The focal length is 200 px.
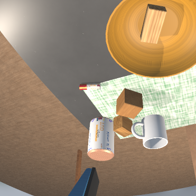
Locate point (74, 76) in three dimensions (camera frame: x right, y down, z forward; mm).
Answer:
(-55, -49, 467)

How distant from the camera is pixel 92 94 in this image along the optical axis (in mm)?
508

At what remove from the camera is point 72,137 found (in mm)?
2363

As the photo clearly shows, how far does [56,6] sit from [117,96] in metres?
0.27

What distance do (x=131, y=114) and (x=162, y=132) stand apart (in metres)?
0.11

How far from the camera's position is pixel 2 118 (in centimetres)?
216.6

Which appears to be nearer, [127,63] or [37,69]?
[127,63]

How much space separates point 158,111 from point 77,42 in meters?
0.30

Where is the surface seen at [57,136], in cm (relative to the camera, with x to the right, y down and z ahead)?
(-50.8, 46.6, 238.2)

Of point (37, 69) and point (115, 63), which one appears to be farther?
point (37, 69)

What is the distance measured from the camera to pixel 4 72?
1.62 metres

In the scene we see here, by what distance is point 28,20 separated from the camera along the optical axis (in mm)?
361

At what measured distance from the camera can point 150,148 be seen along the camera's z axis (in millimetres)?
554

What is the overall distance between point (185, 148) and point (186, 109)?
2.24m

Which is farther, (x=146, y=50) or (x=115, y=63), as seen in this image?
(x=115, y=63)

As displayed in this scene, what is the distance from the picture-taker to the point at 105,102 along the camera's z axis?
20.78 inches

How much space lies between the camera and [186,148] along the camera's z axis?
8.059 feet
